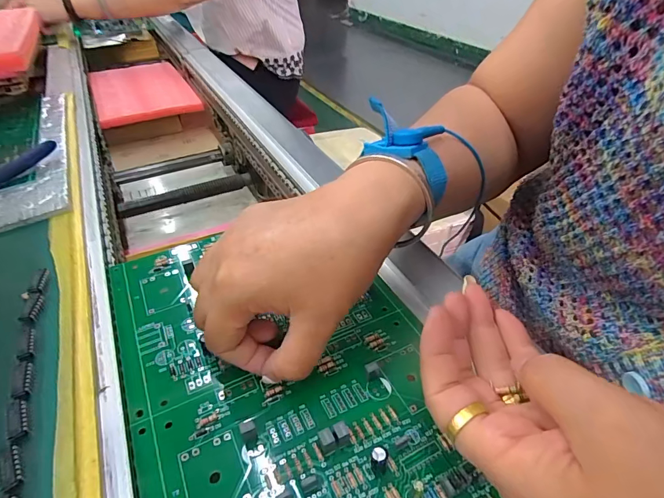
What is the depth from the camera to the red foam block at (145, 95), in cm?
73.6
